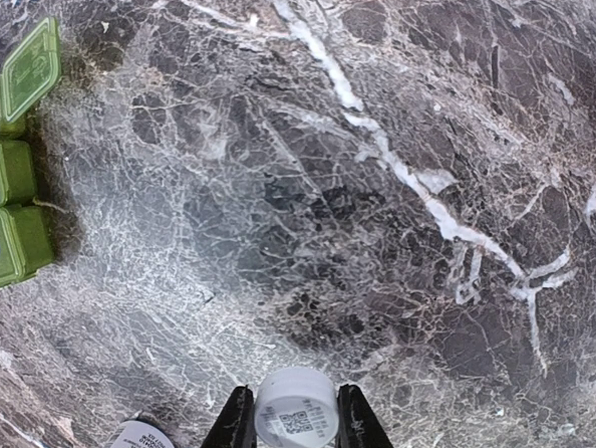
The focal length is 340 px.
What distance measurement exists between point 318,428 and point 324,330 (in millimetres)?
41

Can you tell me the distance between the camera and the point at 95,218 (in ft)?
0.394

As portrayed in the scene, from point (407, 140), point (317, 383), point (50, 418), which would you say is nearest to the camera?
point (317, 383)

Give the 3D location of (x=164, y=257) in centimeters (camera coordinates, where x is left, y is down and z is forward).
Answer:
(4.9, 1.2, 12.0)

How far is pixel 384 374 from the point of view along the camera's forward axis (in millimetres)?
121

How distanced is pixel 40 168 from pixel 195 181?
77 millimetres

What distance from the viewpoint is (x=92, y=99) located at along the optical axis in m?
0.113

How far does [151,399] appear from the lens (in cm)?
13.1

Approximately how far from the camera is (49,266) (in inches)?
4.93

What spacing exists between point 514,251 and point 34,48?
7.53 inches

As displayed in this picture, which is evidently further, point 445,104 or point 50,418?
point 50,418

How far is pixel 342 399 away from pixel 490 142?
9.6 cm

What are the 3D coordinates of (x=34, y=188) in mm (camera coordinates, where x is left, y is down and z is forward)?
(111, -15, 116)

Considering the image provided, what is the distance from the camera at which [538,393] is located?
118mm

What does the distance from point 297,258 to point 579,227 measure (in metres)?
0.115

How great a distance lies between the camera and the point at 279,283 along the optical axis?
0.118m

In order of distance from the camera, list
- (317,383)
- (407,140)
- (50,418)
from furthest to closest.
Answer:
(50,418) → (407,140) → (317,383)

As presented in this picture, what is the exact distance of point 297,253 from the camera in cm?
11.6

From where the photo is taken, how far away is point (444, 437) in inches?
4.87

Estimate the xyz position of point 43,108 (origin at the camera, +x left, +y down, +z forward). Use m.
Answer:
(0.110, -0.050, 0.115)

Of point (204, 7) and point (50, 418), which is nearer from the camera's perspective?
point (204, 7)

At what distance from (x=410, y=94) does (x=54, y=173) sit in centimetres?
14.2
